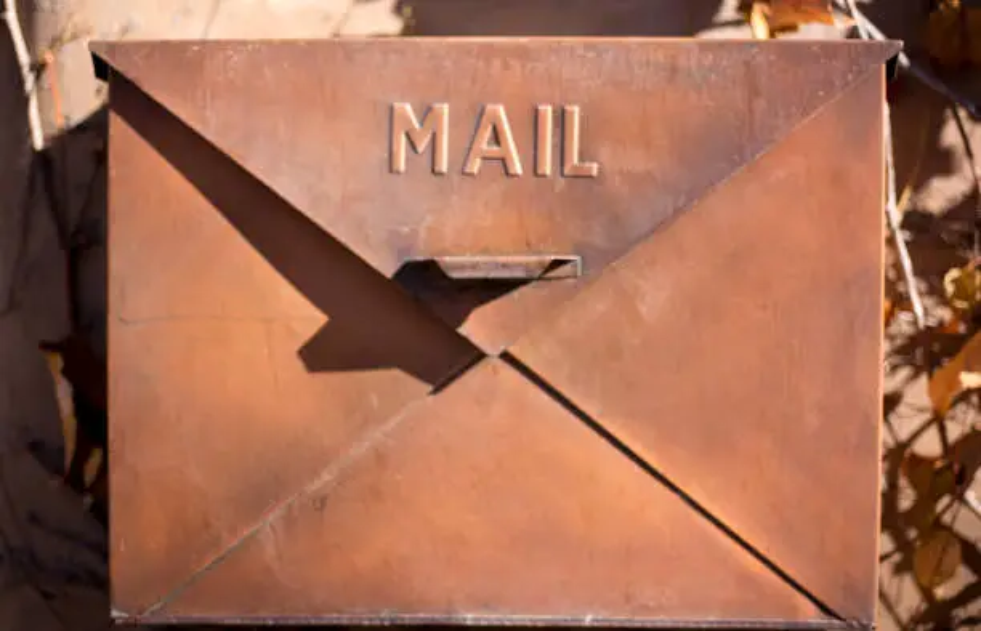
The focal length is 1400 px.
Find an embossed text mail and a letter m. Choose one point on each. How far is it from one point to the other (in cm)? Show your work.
Embossed text mail: pixel (489, 140), depth ≈ 62.5 cm
Letter m: pixel (419, 135), depth ≈ 62.5 cm
Difference in the image plane ≈ 3.2 cm
Depth difference = 62.5 - 62.5 = 0.0 cm
Distance = √(difference in the image plane² + depth difference²) = √(3.2² + 0.0²) = 3.2 cm
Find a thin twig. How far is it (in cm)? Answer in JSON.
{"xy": [898, 228], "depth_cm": 74.7}
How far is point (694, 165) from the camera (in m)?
0.62
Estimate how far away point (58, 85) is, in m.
0.77
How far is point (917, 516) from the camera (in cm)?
76.3
